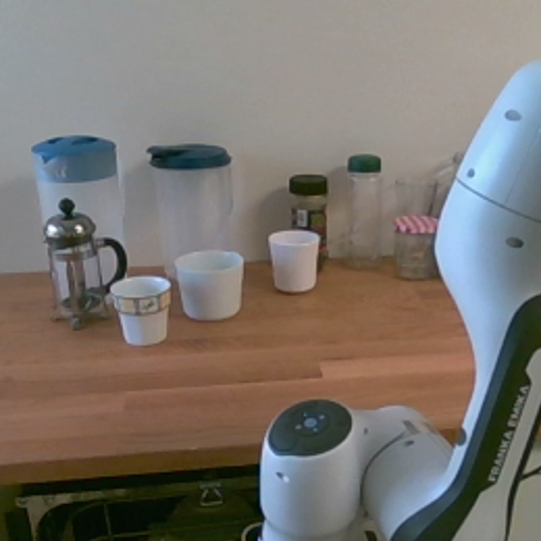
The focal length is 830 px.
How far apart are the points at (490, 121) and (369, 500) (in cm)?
32.3
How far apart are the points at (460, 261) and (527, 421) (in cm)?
12.9
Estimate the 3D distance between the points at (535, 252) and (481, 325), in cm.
6.4
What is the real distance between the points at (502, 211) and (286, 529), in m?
0.318
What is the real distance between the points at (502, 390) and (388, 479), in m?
0.146
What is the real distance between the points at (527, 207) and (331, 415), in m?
0.234
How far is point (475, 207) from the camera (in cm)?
59.3
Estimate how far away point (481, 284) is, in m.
0.605
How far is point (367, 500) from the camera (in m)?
0.716
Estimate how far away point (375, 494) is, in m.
0.704
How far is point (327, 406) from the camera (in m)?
0.704
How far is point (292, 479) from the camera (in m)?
0.678
